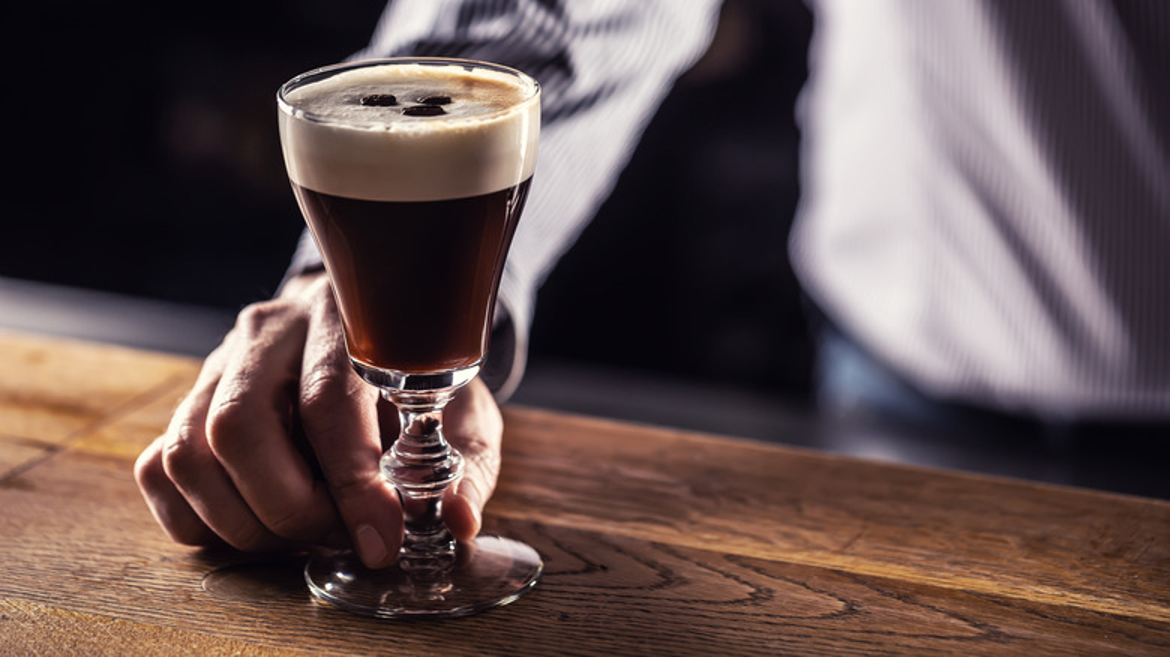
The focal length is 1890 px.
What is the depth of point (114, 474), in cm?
62.6
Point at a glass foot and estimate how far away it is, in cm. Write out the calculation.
Position in the image: (434, 590)
Endpoints: (311, 590), (539, 575)
Span in pixels = sqrt((539 - 311)^2 + (590 - 575)^2) = 228 px
Real span: about 6.6 cm
Depth = focal length * real span / span in pixels = 1890 * 6.6 / 228 = 54.7 cm
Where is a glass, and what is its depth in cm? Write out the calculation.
Position in the image: (417, 288)
Endpoints: (408, 59), (431, 612)
Span in pixels = sqrt((431 - 408)^2 + (612 - 59)^2) = 553 px
Real span: about 15.6 cm
Depth = focal length * real span / span in pixels = 1890 * 15.6 / 553 = 53.3 cm
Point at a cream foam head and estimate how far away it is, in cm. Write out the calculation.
Position in the image: (410, 128)
Endpoints: (281, 131), (539, 128)
Span in pixels = sqrt((539 - 281)^2 + (131 - 128)^2) = 258 px
Real span: about 7.0 cm
Depth = focal length * real span / span in pixels = 1890 * 7.0 / 258 = 51.3 cm
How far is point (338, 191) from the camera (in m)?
0.516
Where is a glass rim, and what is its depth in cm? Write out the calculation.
Position in the image: (396, 60)
Endpoints: (276, 93), (537, 81)
Span in pixels = sqrt((537 - 276)^2 + (93 - 81)^2) = 261 px
Real span: about 7.5 cm
Depth = focal length * real span / span in pixels = 1890 * 7.5 / 261 = 54.3 cm
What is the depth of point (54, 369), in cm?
71.8
